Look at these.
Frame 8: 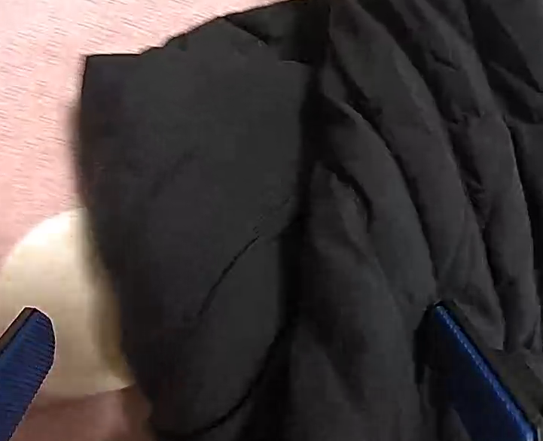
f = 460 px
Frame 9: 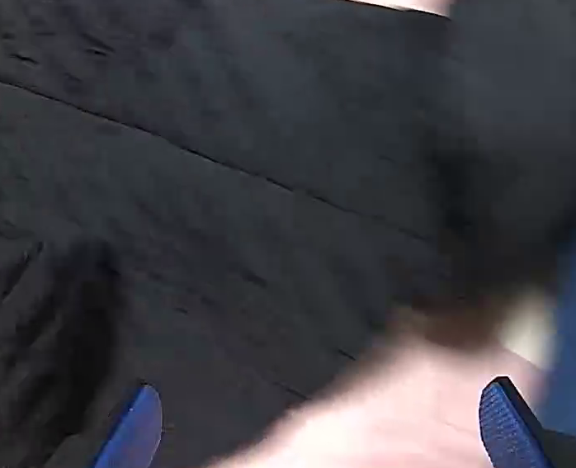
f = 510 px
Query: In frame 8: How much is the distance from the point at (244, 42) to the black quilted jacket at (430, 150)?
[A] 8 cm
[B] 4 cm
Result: [A] 8 cm
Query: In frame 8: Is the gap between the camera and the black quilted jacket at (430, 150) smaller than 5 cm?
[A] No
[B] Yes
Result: [A] No
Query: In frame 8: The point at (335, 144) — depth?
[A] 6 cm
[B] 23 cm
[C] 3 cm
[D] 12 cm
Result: [D] 12 cm
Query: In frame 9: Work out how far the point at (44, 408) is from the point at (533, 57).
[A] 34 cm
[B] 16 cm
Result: [A] 34 cm
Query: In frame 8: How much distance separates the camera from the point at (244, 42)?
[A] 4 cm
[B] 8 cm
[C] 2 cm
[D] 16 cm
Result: [D] 16 cm
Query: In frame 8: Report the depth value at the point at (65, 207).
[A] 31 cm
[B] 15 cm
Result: [B] 15 cm
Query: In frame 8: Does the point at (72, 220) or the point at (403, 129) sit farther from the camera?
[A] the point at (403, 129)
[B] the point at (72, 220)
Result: [B] the point at (72, 220)
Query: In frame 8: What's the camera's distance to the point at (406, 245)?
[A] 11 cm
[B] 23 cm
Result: [A] 11 cm
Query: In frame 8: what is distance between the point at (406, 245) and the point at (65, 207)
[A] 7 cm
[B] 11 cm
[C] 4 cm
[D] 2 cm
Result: [B] 11 cm
